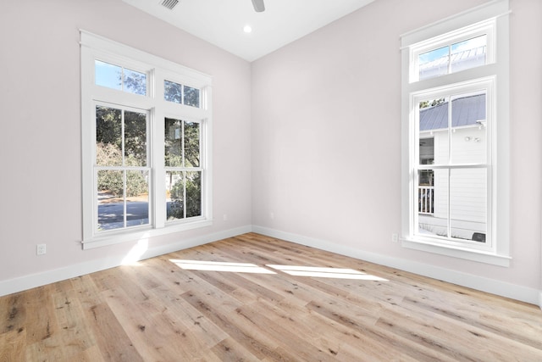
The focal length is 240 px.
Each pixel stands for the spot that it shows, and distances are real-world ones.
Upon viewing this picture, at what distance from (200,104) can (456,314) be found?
14.3ft

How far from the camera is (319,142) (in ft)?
12.7

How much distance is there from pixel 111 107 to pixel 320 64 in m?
3.10

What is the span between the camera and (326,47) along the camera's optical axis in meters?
3.74

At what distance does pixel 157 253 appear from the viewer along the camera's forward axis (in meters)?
3.61

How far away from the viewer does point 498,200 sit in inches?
95.1

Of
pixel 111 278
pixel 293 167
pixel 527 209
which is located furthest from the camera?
pixel 293 167

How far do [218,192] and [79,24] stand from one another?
2937mm

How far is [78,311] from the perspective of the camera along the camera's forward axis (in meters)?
2.14

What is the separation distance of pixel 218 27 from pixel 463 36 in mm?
3280

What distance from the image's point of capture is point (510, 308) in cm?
218

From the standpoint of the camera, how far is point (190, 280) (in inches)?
109

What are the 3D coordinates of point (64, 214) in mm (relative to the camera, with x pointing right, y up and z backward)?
(-2388, -392, -2799)

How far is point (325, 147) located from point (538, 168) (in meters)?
2.29

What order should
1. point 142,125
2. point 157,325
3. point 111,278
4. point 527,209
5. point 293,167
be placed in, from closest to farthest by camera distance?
point 157,325 → point 527,209 → point 111,278 → point 142,125 → point 293,167

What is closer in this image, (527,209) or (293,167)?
(527,209)

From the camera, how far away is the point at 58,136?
9.05ft

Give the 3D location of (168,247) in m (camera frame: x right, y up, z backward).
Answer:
(-1.59, -1.02, -3.72)

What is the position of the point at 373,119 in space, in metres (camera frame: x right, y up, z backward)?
(1.38, 0.84, -3.27)

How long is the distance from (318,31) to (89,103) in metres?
3.41

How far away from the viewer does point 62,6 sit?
2.77 m

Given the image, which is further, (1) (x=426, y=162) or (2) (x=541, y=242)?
(1) (x=426, y=162)

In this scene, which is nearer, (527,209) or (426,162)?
(527,209)
